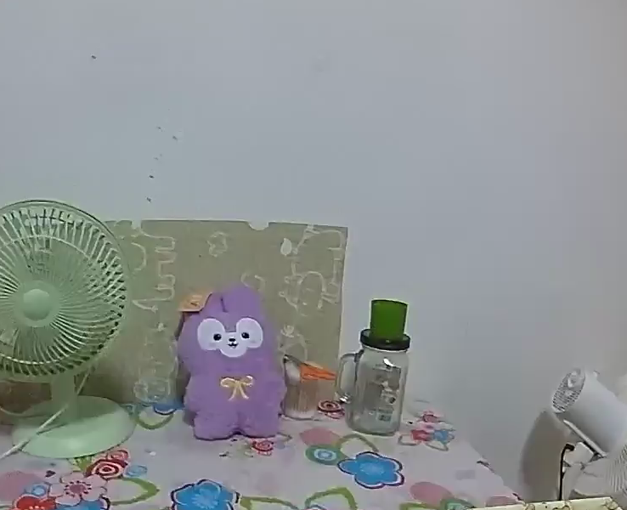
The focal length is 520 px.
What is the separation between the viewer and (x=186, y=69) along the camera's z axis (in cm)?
74.9

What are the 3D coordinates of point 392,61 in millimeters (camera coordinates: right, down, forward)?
(140, -327, 830)

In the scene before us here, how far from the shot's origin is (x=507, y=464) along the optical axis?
980mm

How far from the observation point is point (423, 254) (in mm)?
876

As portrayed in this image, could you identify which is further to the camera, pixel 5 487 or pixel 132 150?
pixel 132 150

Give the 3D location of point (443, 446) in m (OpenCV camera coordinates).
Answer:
(0.195, 0.262, 0.707)

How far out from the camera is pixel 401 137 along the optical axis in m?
0.847

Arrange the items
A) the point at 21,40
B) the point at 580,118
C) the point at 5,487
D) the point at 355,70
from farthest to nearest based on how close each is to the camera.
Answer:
the point at 580,118
the point at 355,70
the point at 21,40
the point at 5,487

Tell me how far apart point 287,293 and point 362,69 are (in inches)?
15.36

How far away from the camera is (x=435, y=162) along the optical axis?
866 millimetres

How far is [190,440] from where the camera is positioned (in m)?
0.655

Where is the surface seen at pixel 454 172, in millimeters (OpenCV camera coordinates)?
(242, -150, 876)

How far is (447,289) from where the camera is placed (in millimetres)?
894

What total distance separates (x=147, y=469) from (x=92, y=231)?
293mm

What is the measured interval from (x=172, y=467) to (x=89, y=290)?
0.785 ft

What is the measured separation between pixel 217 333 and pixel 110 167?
0.971ft

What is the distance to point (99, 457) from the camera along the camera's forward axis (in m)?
0.580

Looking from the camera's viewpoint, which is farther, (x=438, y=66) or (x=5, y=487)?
(x=438, y=66)

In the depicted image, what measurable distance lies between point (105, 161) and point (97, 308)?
280mm

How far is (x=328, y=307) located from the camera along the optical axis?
2.772ft

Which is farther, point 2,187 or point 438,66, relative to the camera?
point 438,66

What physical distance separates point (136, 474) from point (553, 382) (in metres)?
0.832

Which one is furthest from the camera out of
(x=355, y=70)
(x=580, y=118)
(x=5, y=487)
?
(x=580, y=118)
